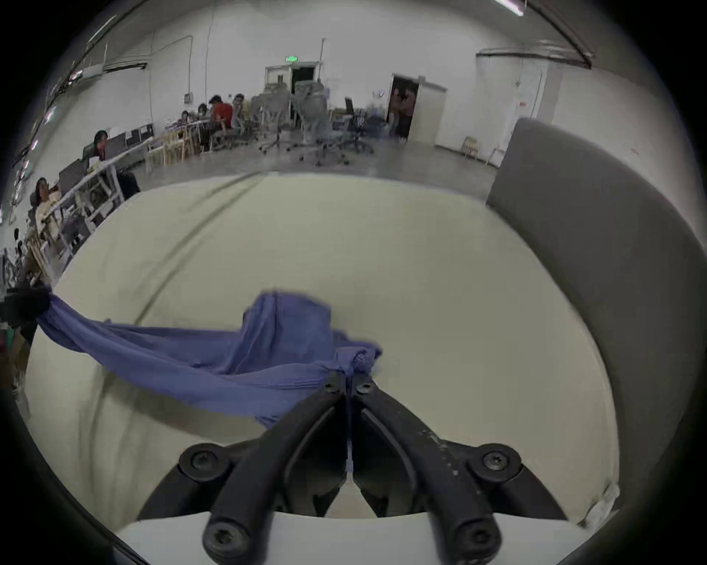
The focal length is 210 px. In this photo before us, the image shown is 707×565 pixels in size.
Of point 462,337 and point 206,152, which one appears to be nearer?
point 462,337

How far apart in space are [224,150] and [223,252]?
14.183ft

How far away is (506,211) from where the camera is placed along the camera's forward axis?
70.5 centimetres

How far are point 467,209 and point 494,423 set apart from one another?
2.483 feet

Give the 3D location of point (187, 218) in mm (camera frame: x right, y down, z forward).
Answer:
(-511, -199, 495)

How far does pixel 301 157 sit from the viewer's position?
8.397 feet

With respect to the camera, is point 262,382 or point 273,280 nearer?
point 262,382

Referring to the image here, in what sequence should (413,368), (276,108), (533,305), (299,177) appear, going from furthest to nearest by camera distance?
(276,108) → (299,177) → (533,305) → (413,368)

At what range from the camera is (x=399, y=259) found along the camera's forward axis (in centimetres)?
45.4

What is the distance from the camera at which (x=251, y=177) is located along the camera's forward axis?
28.41 inches

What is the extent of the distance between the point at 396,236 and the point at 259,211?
0.388 m

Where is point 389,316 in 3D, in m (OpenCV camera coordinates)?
(0.060, 0.057, 0.349)

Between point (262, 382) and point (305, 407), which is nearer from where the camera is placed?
point (305, 407)

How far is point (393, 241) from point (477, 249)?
26.0 centimetres

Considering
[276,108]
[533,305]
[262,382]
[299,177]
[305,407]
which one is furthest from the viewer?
[276,108]

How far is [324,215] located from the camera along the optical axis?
54.7 cm

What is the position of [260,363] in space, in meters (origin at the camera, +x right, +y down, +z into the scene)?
(-0.100, 0.086, 0.201)

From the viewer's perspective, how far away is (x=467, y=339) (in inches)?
12.96

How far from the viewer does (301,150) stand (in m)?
2.841

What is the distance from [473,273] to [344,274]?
1.017 feet

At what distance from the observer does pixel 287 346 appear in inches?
8.41

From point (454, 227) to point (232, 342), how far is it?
2.120 feet

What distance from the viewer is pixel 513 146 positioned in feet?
1.927
